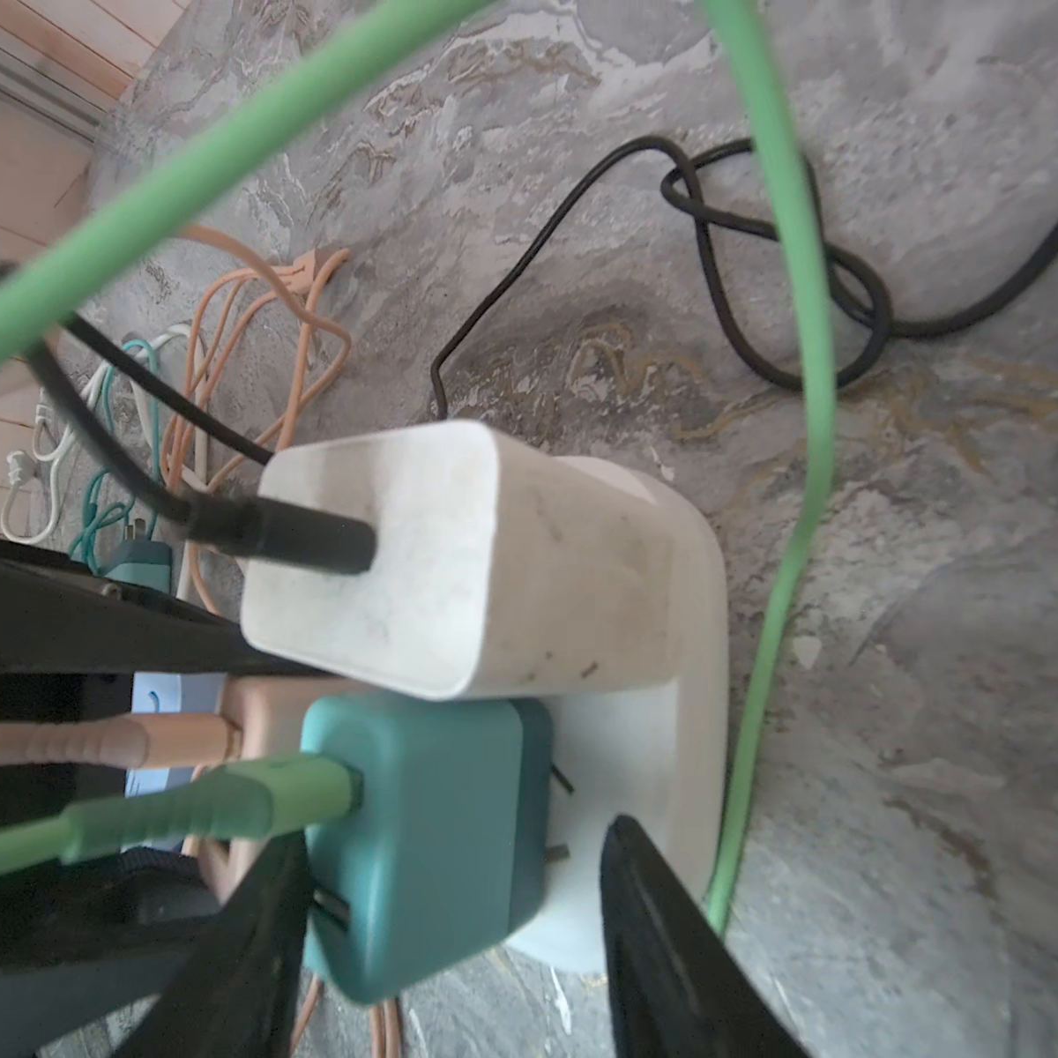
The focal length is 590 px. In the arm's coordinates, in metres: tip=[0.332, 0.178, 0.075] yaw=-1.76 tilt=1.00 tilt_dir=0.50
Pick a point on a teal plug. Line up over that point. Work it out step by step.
Teal plug: at (432, 865)
Going straight down, the gripper lands at: (434, 855)
Offset right in the picture ≈ 0.002 m
Offset up in the picture ≈ -0.001 m
Picture right, in the arm's axes = (cos(yaw), sin(yaw)) = (cos(-1.76), sin(-1.76)) = (-0.188, -0.982)
Picture up, in the arm's axes = (-sin(yaw), cos(yaw)) = (0.982, -0.188)
Move = offset right * picture right + offset up * picture up = 0.002 * (-0.188, -0.982) + (-0.001) * (0.982, -0.188) = (-0.001, -0.002) m
New position = tip + move = (0.332, 0.178) + (-0.001, -0.002) = (0.331, 0.176) m
Distance to move = sqrt((-0.001)^2 + (-0.002)^2) = 0.002 m
Lined up to begin with (within 0.02 m)? 0.002 < 0.02, so yes
